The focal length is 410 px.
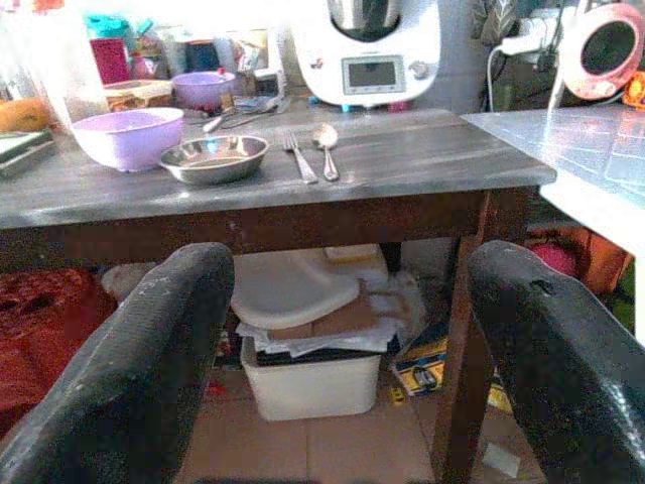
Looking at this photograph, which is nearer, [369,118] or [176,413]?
[176,413]

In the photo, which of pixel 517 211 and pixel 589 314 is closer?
pixel 589 314

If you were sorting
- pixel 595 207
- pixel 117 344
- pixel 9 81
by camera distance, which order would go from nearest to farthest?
pixel 117 344 → pixel 595 207 → pixel 9 81

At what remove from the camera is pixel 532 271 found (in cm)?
8.1

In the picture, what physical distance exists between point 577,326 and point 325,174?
0.439 m

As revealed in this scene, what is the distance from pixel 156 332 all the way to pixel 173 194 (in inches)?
17.22

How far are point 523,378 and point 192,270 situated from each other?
0.066 m

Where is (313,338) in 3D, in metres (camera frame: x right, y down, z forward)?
(-0.026, 0.216, 0.905)

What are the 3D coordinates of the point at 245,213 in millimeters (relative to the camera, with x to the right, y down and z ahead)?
(-96, -32, 488)

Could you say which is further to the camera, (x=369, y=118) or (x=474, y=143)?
(x=369, y=118)

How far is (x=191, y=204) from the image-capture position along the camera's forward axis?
455mm

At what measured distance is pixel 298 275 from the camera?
1041mm

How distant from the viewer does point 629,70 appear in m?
0.719

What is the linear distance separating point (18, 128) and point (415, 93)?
2.436ft

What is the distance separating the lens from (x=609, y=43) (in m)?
0.694

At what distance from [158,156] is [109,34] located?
1.941 feet

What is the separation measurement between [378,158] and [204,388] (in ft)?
1.602

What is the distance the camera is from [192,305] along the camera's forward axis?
2.94 inches

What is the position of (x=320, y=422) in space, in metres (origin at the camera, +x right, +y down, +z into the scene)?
(-0.012, 0.453, 1.014)

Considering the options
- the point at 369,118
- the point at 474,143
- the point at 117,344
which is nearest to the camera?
the point at 117,344

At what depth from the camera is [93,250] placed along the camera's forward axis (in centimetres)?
49.1

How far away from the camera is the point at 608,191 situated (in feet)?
1.353

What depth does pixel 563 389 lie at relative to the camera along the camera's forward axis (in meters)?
0.064
